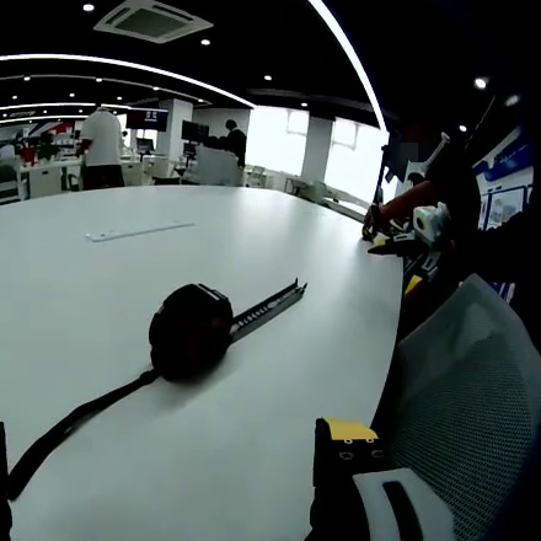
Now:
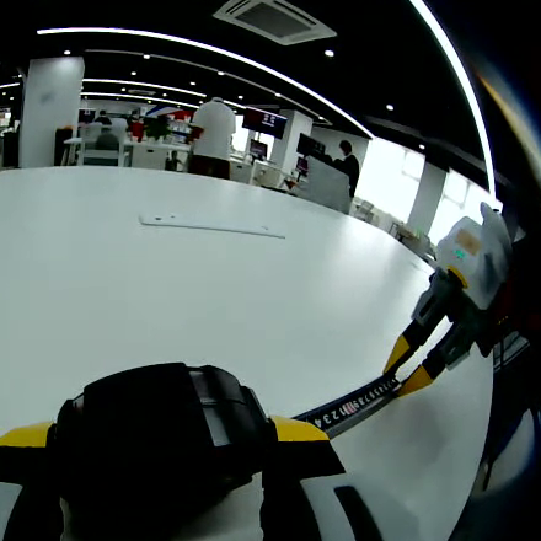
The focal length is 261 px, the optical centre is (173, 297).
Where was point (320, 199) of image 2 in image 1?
[212, 179]
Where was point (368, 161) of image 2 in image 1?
[252, 129]
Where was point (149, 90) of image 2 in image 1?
[30, 110]
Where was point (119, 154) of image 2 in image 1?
[18, 183]
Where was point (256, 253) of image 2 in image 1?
[181, 241]
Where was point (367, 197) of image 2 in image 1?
[256, 162]
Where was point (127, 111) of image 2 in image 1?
[11, 136]
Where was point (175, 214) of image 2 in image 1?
[113, 228]
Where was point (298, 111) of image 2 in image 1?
[177, 99]
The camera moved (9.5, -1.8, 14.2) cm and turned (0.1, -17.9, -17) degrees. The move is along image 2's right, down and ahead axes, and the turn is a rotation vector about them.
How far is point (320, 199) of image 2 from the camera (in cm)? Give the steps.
Same point in image 1: (212, 179)
Lens distortion: too large to triangulate
Depth by eye ≈ 145.7 cm
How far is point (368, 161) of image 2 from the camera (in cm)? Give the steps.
Same point in image 1: (252, 129)
Lens distortion: too large to triangulate
Depth by eye ≈ 423.5 cm
